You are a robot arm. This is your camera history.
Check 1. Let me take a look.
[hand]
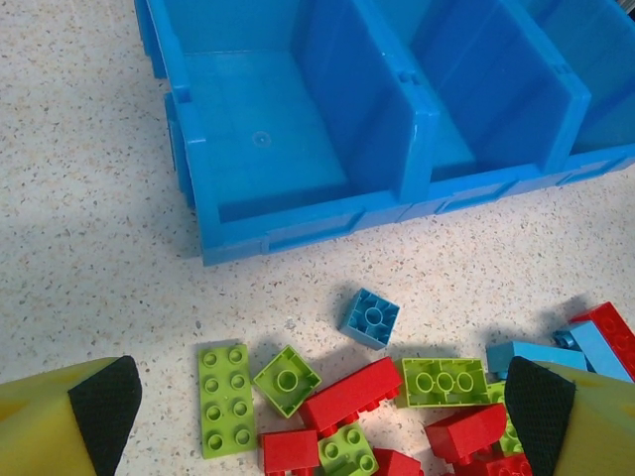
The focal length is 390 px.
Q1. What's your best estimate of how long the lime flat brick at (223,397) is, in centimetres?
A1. 6.3 cm

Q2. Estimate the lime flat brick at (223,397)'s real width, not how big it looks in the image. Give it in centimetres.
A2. 3.1 cm

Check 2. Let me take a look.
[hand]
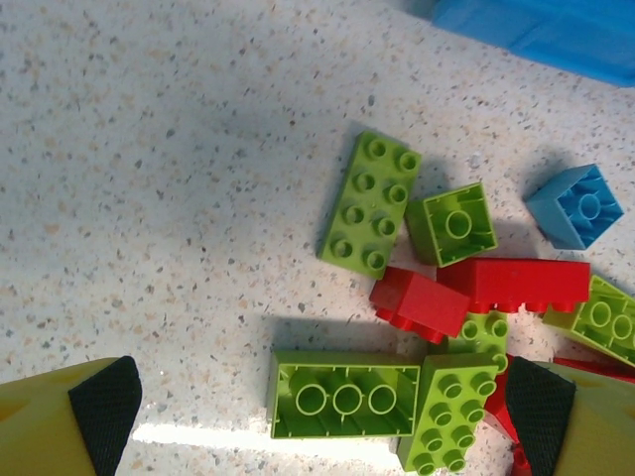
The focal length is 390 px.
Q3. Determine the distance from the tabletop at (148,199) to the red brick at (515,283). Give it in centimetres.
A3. 16.5 cm

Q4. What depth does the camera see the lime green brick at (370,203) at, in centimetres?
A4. 17.8 cm

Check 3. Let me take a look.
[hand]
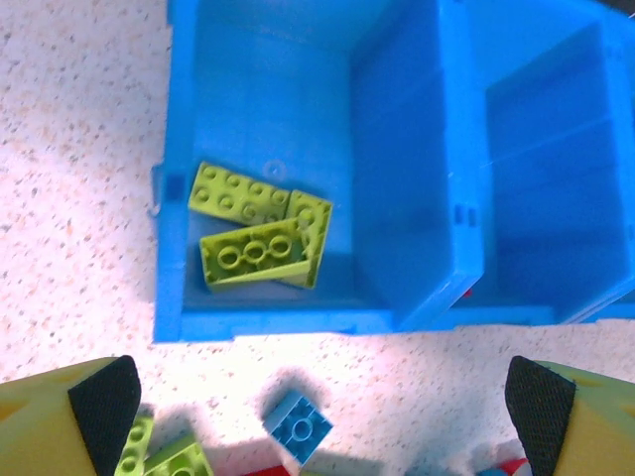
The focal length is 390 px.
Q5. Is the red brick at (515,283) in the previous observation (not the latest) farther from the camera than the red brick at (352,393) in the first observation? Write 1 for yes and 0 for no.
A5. 0

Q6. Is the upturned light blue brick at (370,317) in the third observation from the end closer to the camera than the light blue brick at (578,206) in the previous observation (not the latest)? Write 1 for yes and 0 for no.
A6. 0

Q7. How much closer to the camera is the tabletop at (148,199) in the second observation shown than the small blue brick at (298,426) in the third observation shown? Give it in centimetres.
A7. 9.0 cm

